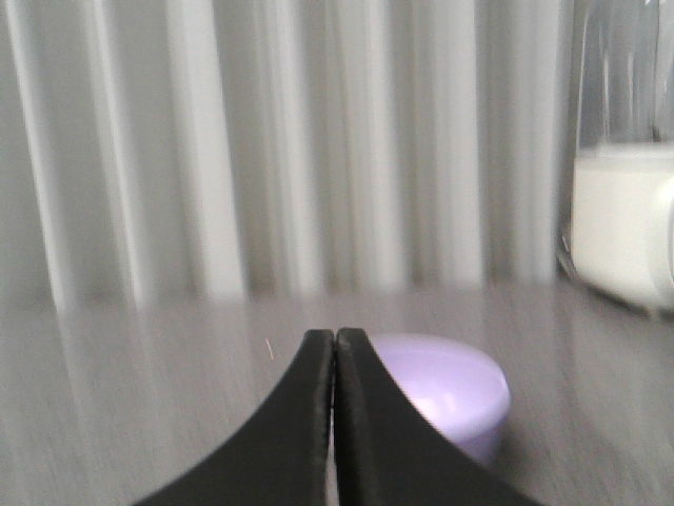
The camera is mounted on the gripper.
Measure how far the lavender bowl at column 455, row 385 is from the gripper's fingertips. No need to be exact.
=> The separation between the fingertips and the lavender bowl at column 455, row 385 measures 0.30 m.
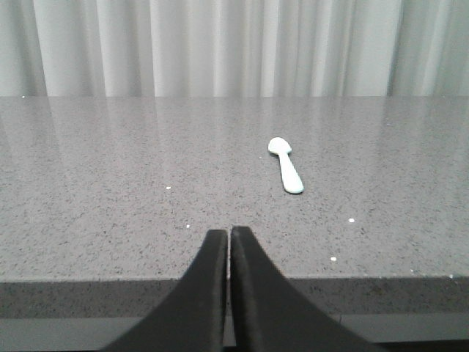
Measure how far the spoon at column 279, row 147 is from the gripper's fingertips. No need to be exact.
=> The separation between the fingertips and the spoon at column 279, row 147 measures 0.41 m.
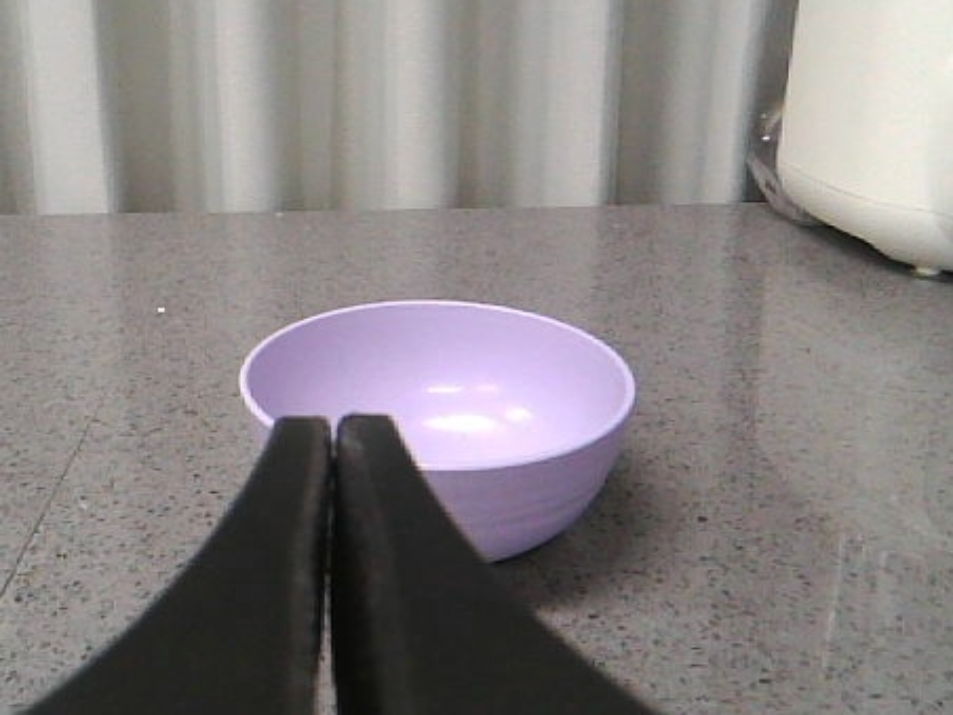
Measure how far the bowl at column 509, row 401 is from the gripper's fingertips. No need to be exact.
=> The separation between the fingertips and the bowl at column 509, row 401 measures 0.29 m.
